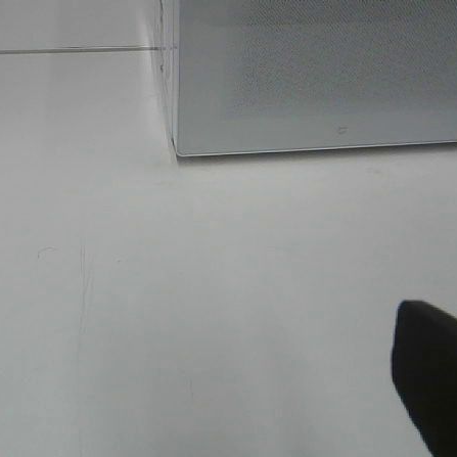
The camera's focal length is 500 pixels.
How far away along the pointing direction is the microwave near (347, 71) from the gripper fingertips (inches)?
15
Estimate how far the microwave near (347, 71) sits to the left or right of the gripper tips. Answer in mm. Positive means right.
+150
